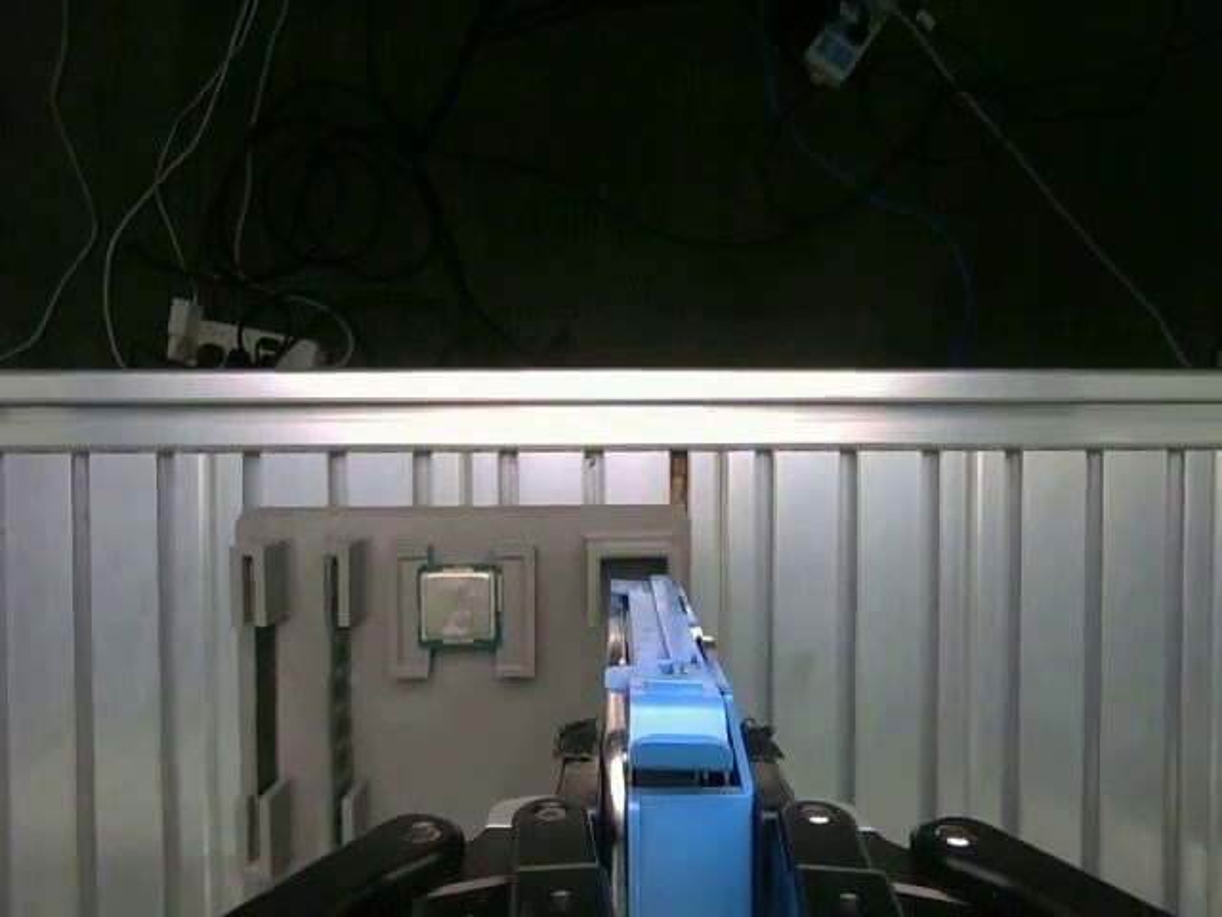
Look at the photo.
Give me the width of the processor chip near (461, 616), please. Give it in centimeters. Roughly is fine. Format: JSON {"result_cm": 3}
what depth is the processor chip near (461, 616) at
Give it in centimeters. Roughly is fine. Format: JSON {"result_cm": 33}
